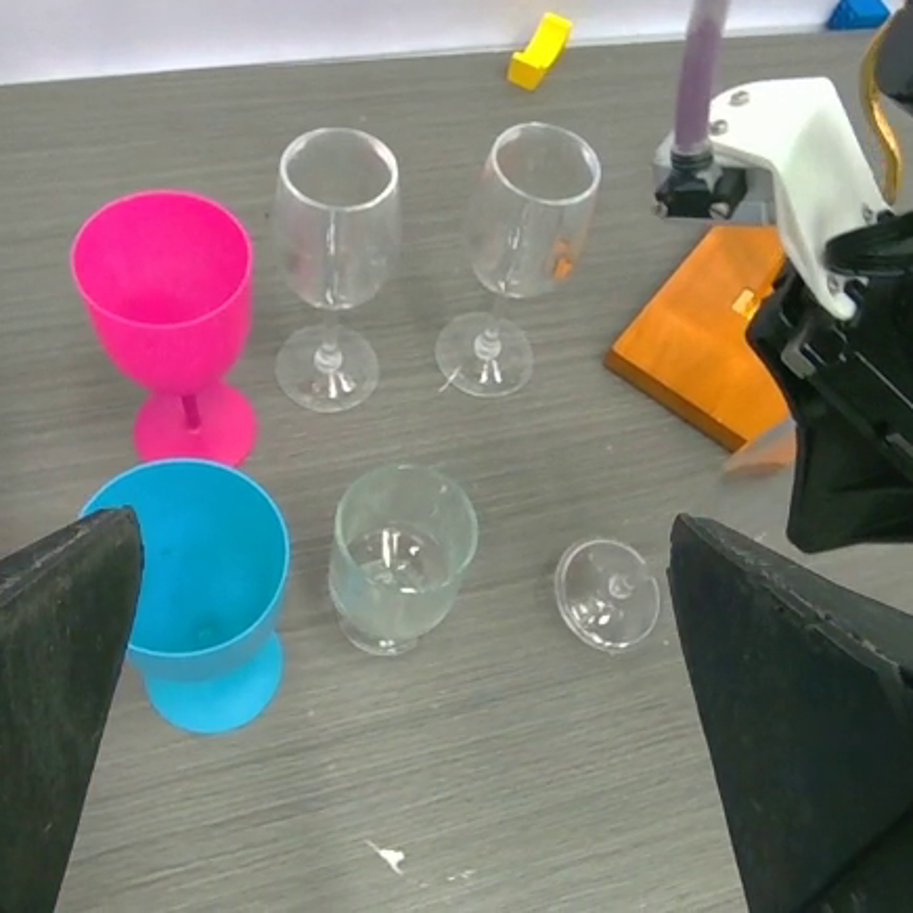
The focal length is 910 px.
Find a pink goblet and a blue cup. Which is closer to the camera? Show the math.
Pink goblet: at (162, 248), depth ≈ 46.6 cm
Blue cup: at (231, 545), depth ≈ 41.2 cm
Compare the depths: 41.2 < 46.6
Closer to the camera: blue cup
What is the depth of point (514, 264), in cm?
49.7
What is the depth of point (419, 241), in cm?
66.9
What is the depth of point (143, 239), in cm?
45.8
